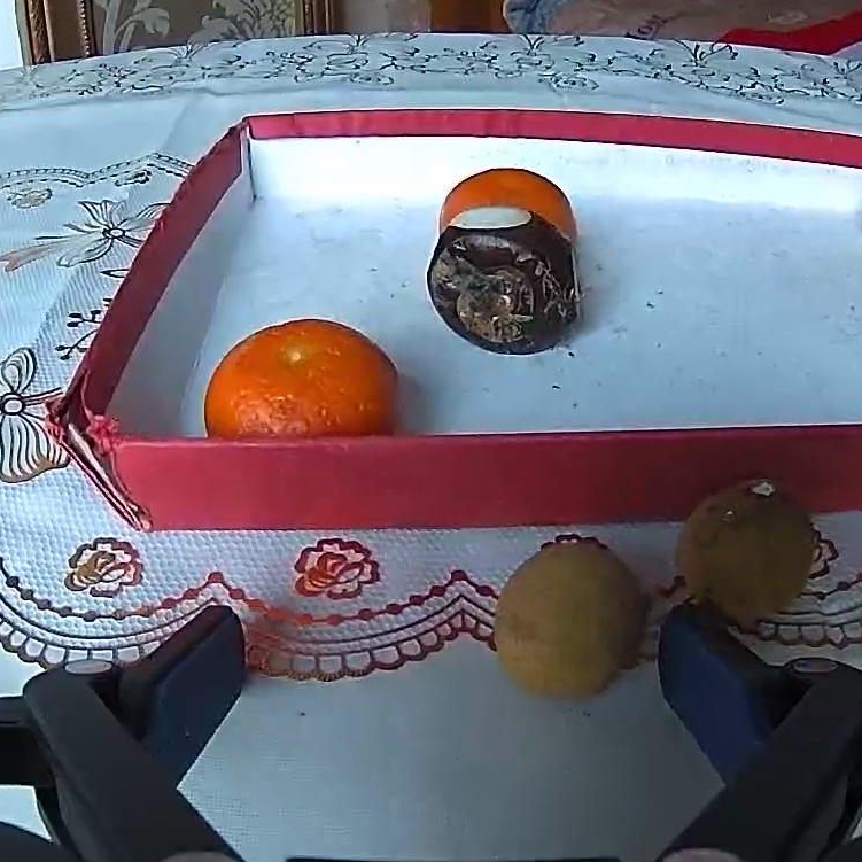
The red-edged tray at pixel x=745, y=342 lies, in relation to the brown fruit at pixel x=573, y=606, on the right side of it in the image.
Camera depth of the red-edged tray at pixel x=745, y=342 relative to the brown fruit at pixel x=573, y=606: farther.
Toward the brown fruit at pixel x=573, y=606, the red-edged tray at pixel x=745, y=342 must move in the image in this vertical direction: down.
